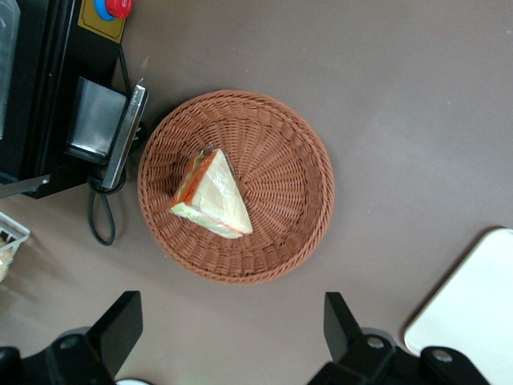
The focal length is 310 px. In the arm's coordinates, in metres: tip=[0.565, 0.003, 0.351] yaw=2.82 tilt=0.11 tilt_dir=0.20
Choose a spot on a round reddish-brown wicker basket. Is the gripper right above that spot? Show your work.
Round reddish-brown wicker basket: pixel (296, 152)
Going straight down, the gripper lands at: (269, 184)
Offset right in the image ≈ 0.042 m
Offset up in the image ≈ 0.048 m
Image right, in the arm's axes = (cos(yaw), sin(yaw)) = (cos(2.82), sin(2.82)) = (-0.949, 0.316)
Image up, in the arm's axes = (-sin(yaw), cos(yaw)) = (-0.316, -0.949)
Move = offset right × image right + offset up × image up = 0.042 × (-0.949, 0.316) + 0.048 × (-0.316, -0.949) = (-0.055, -0.032) m
Goal = tip + move = (0.565, 0.003) + (-0.055, -0.032) = (0.510, -0.029) m
Length of the move = √((-0.055)² + (-0.032)²) = 0.064 m
Lined up (within 0.02 m)? 0.064 ≥ 0.02, so no
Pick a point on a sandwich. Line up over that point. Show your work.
Sandwich: pixel (211, 195)
Going straight down, the gripper lands at: (269, 184)
Offset right in the image ≈ -0.073 m
Offset up in the image ≈ -0.001 m
Image right, in the arm's axes = (cos(yaw), sin(yaw)) = (cos(2.82), sin(2.82)) = (-0.949, 0.316)
Image up, in the arm's axes = (-sin(yaw), cos(yaw)) = (-0.316, -0.949)
Move = offset right × image right + offset up × image up = -0.073 × (-0.949, 0.316) + (-0.001) × (-0.316, -0.949) = (0.070, -0.022) m
Goal = tip + move = (0.565, 0.003) + (0.070, -0.022) = (0.635, -0.019) m
Length of the move = √(0.070² + (-0.022)²) = 0.073 m
Already lined up (within 0.02 m)? 0.073 ≥ 0.02, so no
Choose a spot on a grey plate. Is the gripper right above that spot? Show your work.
Grey plate: pixel (98, 125)
Going straight down, the gripper lands at: (269, 184)
Offset right in the image ≈ -0.249 m
Offset up in the image ≈ 0.091 m
Image right, in the arm's axes = (cos(yaw), sin(yaw)) = (cos(2.82), sin(2.82)) = (-0.949, 0.316)
Image up, in the arm's axes = (-sin(yaw), cos(yaw)) = (-0.316, -0.949)
Move = offset right × image right + offset up × image up = -0.249 × (-0.949, 0.316) + 0.091 × (-0.316, -0.949) = (0.208, -0.165) m
Goal = tip + move = (0.565, 0.003) + (0.208, -0.165) = (0.773, -0.162) m
Length of the move = √(0.208² + (-0.165)²) = 0.265 m
Lined up (within 0.02 m)? 0.265 ≥ 0.02, so no
